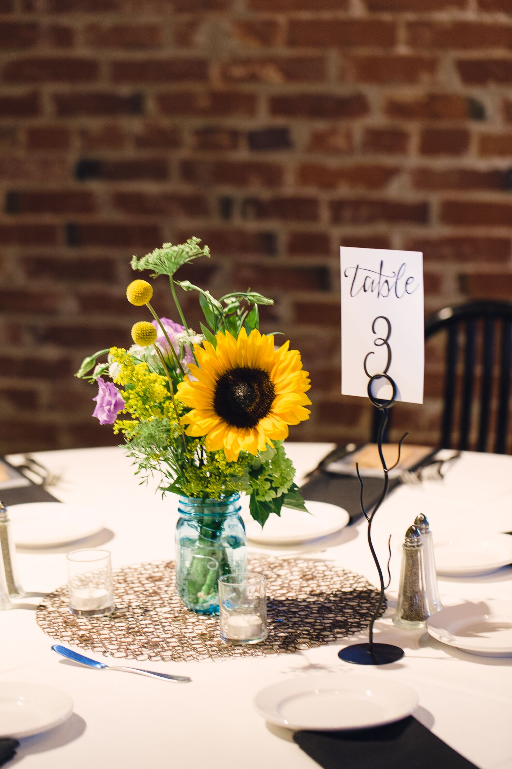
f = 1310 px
Seen from the camera, the silverware located at (113, 666) lies at a depth of 1.36 m.
The black wire table number holder located at (372, 647) is at a depth of 1.40 m.
Seen from the camera, the flower arrangement located at (205, 394) lies at a depth of 1.42 m.
Looking through the camera, the woven round placemat located at (196, 637) is about 1.45 m away.
